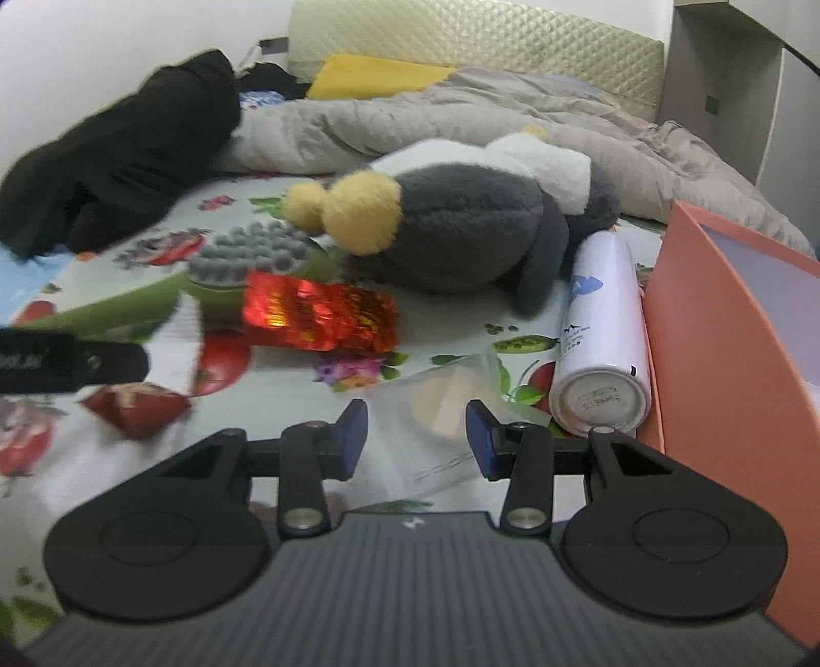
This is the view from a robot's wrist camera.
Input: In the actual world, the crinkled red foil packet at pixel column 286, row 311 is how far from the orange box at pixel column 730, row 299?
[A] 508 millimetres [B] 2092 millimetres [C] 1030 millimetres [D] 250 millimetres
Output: [D] 250 millimetres
